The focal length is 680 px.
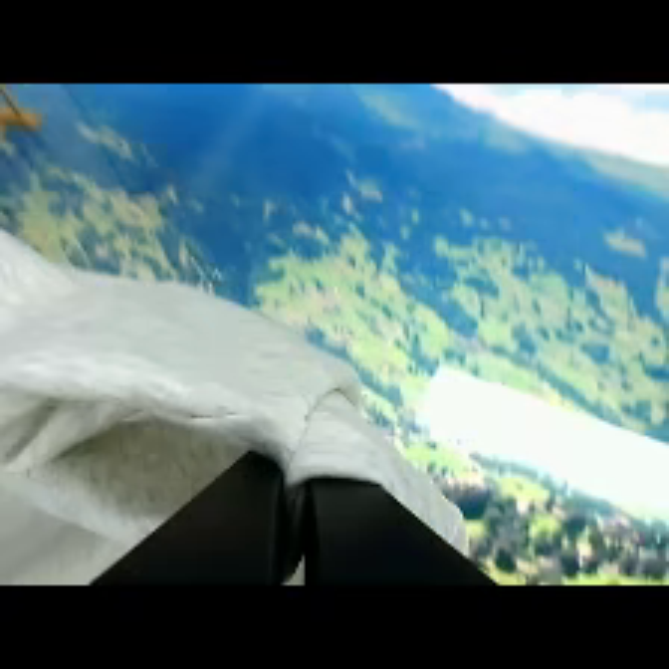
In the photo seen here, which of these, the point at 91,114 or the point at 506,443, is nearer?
the point at 506,443

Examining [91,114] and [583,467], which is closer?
[583,467]

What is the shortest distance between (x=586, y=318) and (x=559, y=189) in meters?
0.155

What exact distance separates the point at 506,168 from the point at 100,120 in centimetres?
49.0

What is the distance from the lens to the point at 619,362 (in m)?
0.638

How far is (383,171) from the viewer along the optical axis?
766 millimetres

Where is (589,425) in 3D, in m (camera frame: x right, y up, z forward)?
(0.269, -0.049, 0.615)

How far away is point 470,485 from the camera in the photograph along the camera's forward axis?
605 mm

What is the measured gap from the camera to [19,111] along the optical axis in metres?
0.870

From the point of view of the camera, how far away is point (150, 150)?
0.820 meters

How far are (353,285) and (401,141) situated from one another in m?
0.195

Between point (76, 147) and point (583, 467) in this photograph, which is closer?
point (583, 467)

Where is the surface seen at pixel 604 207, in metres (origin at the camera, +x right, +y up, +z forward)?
(0.326, 0.169, 0.710)

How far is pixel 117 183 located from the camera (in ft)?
2.637

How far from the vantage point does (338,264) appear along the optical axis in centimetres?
72.2

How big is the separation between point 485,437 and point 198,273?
0.341 meters

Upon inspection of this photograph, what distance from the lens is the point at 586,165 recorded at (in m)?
0.731

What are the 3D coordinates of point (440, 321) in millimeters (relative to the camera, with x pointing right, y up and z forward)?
(149, 49, 678)

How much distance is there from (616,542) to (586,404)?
12.3 cm

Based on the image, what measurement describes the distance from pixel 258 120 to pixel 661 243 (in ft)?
1.515

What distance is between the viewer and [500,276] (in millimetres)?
694
